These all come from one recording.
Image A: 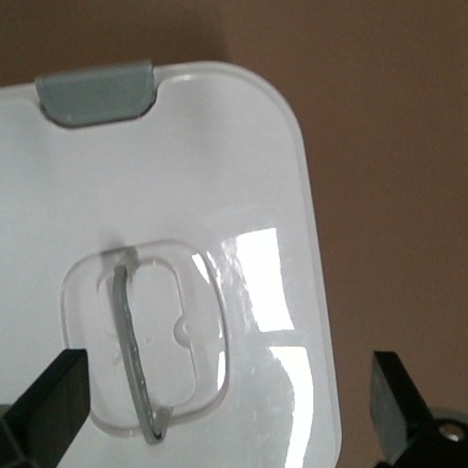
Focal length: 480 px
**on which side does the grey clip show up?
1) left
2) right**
1

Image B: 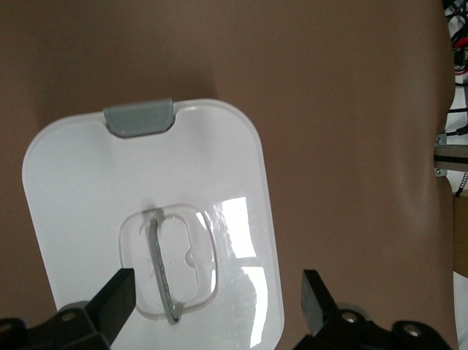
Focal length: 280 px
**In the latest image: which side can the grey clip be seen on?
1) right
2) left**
2

